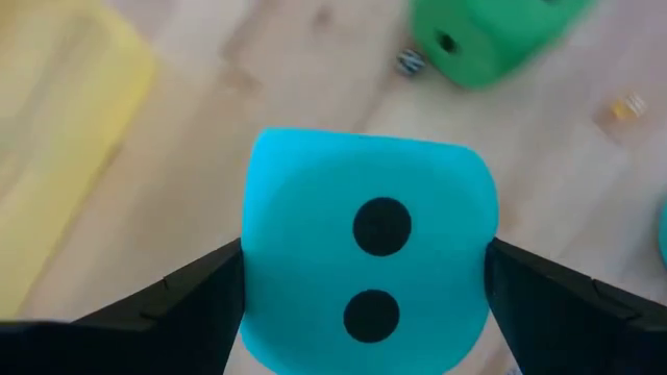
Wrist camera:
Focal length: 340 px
[request] Relative to my fingertips, how far to the side is the translucent yellow plastic tray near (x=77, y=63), in centimetres?
[reply] left: 20.0
[request] What advance is still needed to bring the fingertips level with the translucent yellow plastic tray, in centimetres?
[reply] 16.4
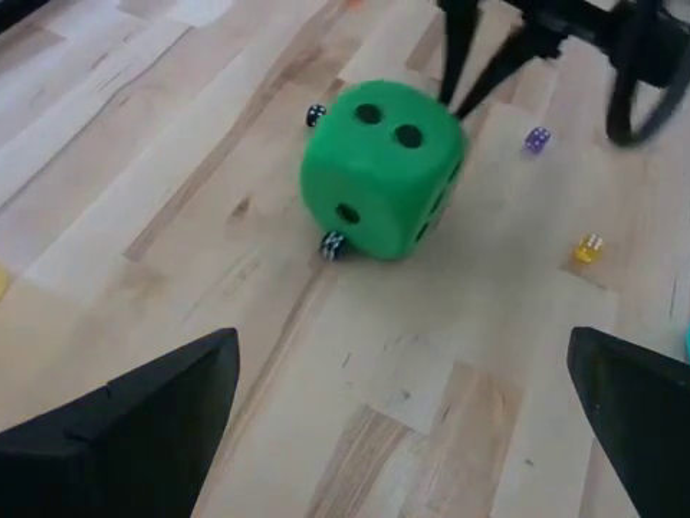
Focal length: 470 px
[request] What advance is still needed to bring the fingertips level with the bright green die near (x=387, y=143), in centimetres?
[reply] 16.8
